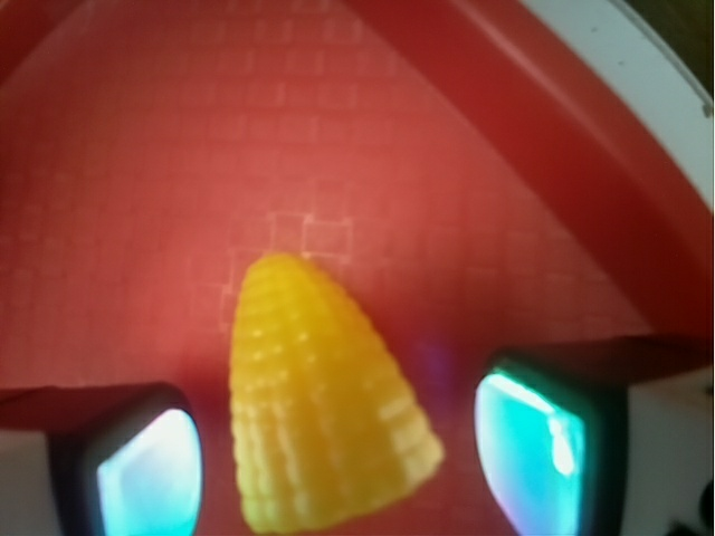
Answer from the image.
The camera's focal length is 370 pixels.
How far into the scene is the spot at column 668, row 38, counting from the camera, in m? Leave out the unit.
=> 0.082
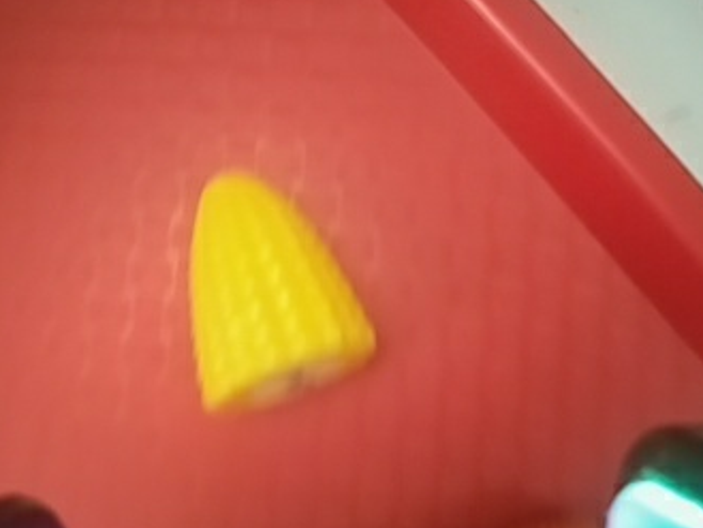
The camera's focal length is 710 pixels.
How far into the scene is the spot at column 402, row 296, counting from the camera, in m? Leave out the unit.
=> 0.149
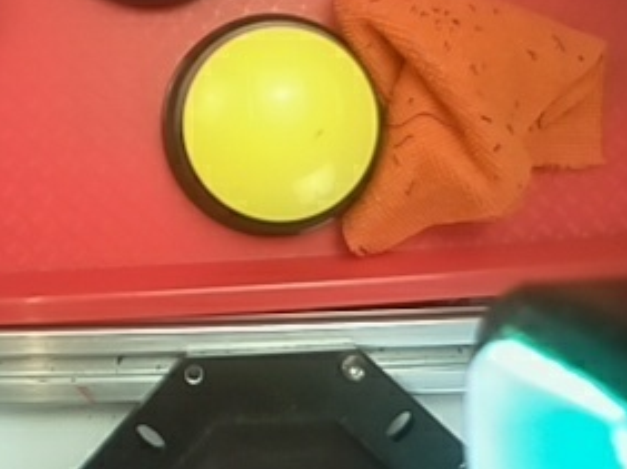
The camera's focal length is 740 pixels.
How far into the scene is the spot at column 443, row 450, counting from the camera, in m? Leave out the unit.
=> 0.290
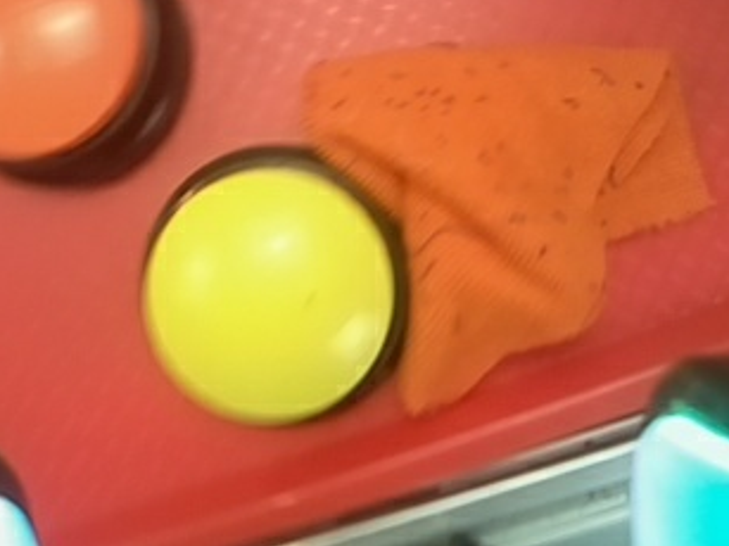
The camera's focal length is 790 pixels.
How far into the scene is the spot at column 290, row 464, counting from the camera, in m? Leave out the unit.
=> 0.255
